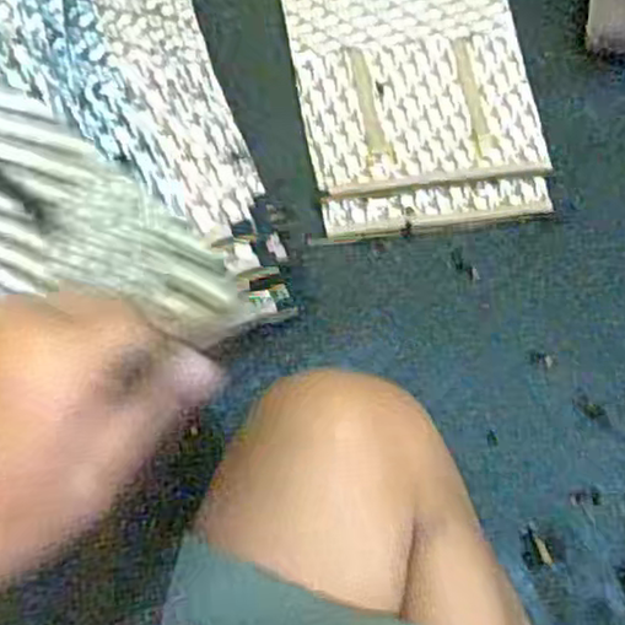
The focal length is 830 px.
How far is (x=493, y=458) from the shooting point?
0.690 metres

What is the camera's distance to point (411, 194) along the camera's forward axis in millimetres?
795

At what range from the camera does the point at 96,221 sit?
471 mm

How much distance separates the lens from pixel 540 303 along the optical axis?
2.457ft

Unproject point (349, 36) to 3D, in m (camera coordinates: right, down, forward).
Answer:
(0.042, -0.288, 0.877)

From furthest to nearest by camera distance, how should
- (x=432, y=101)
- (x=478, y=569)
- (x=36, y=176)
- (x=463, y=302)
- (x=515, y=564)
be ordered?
(x=432, y=101), (x=463, y=302), (x=515, y=564), (x=36, y=176), (x=478, y=569)

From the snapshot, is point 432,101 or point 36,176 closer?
point 36,176

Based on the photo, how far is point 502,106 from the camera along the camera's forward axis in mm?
834

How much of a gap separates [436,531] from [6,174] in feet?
1.165

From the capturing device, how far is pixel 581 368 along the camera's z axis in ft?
2.357

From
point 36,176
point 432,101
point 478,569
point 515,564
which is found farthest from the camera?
point 432,101

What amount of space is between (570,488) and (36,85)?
0.518m

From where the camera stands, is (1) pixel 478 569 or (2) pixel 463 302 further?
(2) pixel 463 302

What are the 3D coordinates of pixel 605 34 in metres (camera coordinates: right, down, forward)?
(0.309, -0.291, 0.847)

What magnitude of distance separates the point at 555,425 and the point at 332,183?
30.8 cm

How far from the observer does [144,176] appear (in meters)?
0.663

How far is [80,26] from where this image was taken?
2.285 ft

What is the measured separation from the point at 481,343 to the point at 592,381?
0.340 ft

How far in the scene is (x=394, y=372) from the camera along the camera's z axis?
0.716m

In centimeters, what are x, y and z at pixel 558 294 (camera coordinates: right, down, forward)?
(23.1, -1.7, 75.5)

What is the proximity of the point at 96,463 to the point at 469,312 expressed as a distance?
0.519m

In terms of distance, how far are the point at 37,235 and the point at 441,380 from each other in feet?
1.136

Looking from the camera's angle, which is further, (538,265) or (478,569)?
(538,265)
